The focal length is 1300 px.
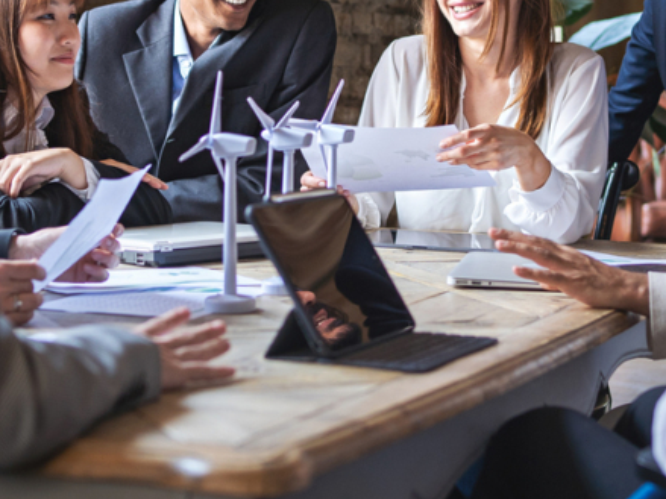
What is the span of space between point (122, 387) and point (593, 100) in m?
2.13

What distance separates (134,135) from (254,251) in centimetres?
127

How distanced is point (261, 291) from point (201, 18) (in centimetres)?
171

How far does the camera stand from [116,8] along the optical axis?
371 centimetres

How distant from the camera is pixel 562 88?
317cm

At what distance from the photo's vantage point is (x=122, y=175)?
9.22ft

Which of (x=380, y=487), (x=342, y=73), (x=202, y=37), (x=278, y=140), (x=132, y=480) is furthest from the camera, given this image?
(x=342, y=73)

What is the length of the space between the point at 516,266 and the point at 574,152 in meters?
1.02

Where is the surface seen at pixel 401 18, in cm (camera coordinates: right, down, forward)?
(27, -92, 511)

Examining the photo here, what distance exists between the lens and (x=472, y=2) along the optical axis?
3.23m

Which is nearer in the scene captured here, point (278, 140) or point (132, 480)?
point (132, 480)

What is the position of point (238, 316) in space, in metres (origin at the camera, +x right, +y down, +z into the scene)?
(-0.13, 0.09, 1.86)

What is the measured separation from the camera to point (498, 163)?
106 inches

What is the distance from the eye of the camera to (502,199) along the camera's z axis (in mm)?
3122

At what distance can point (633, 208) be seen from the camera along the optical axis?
590cm

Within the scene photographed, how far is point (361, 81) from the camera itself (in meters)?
4.90

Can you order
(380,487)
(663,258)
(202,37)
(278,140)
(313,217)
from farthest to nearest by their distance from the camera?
(202,37)
(663,258)
(278,140)
(313,217)
(380,487)

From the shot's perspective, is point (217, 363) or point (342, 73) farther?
point (342, 73)

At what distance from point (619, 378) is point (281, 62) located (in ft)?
5.37

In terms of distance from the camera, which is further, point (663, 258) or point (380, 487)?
point (663, 258)

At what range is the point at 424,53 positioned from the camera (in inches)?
133

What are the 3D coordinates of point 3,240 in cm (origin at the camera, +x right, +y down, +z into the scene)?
(-53, -2, 209)

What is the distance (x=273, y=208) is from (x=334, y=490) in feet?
1.43
